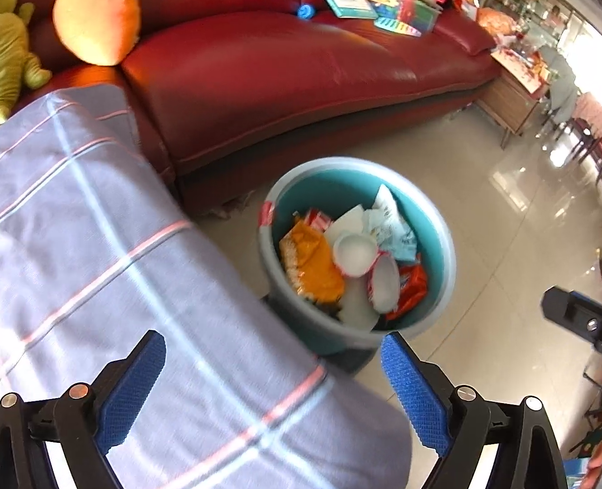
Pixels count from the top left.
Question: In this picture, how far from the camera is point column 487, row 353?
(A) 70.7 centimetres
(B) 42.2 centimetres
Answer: A

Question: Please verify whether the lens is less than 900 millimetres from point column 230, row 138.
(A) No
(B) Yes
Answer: B

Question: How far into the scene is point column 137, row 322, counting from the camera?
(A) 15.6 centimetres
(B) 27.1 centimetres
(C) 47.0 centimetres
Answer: A

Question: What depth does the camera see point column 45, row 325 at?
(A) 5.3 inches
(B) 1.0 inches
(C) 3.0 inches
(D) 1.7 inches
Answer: A

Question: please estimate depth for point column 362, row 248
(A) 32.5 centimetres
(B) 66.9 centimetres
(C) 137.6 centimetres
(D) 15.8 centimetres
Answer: A

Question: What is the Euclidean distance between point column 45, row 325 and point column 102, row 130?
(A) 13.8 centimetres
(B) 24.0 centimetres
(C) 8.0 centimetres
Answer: B

